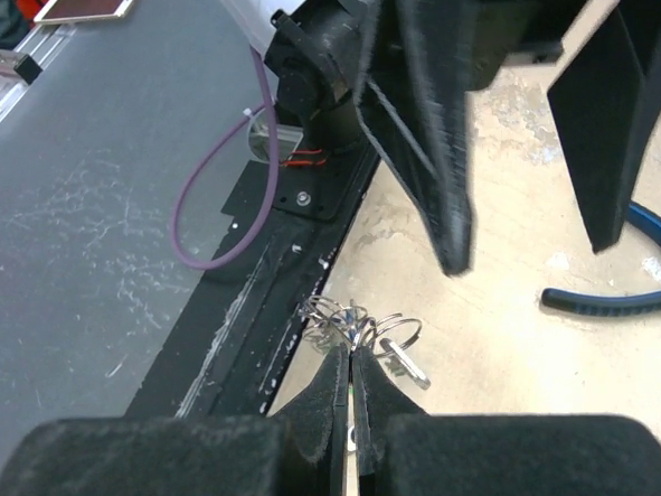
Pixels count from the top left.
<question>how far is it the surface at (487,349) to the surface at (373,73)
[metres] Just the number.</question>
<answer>0.252</answer>
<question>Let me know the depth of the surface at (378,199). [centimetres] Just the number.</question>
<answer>45.5</answer>
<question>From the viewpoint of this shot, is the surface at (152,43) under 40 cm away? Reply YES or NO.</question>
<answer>NO</answer>
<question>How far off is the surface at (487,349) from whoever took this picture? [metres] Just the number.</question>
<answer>0.361</answer>
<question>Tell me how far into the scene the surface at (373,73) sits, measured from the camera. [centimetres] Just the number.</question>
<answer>18.0</answer>
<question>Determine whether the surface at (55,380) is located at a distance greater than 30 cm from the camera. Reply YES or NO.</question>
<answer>YES</answer>
